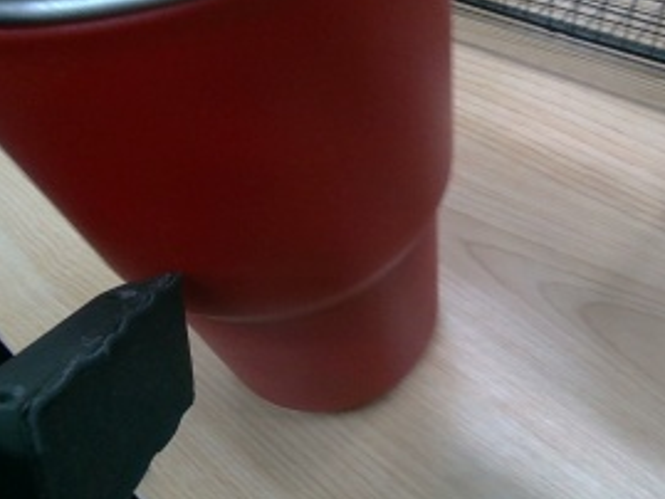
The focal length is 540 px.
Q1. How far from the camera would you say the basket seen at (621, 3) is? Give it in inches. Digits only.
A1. 10.6

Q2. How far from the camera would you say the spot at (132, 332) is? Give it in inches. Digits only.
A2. 3.0

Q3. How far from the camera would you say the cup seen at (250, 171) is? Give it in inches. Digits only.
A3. 3.2

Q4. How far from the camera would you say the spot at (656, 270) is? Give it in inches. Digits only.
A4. 6.6

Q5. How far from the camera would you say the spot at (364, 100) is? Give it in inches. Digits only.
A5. 3.2

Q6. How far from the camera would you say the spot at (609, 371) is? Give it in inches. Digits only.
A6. 6.0

